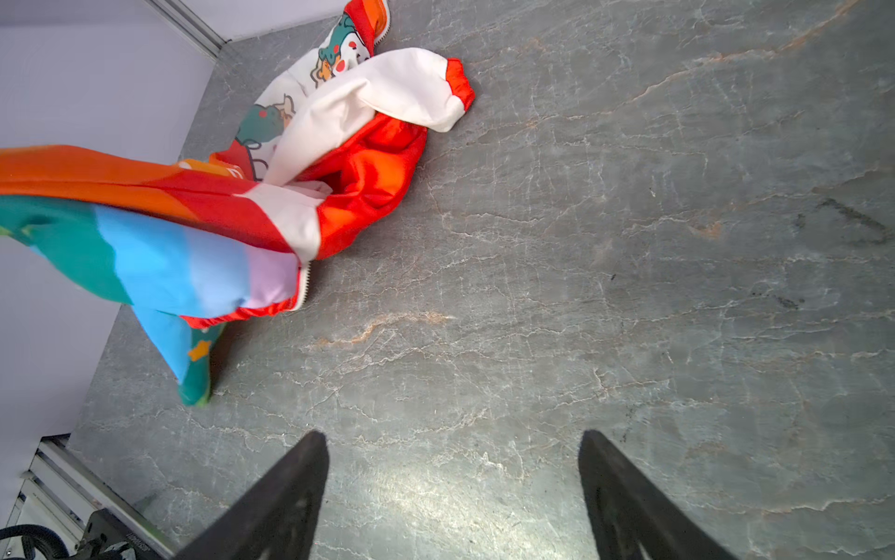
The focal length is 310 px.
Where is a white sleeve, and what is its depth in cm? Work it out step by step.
Location: (399, 84)
Endpoints: (282, 135), (447, 81)
Span in the image = sqrt((447 - 282)^2 + (135 - 81)^2) = 174 px
Actual span ≈ 18.2 cm
Distance from the camera = focal length * actual span / span in the image = 310 * 18.2 / 174 = 32.4 cm
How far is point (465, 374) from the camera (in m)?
0.286
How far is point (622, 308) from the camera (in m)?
0.254
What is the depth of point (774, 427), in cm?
20.5
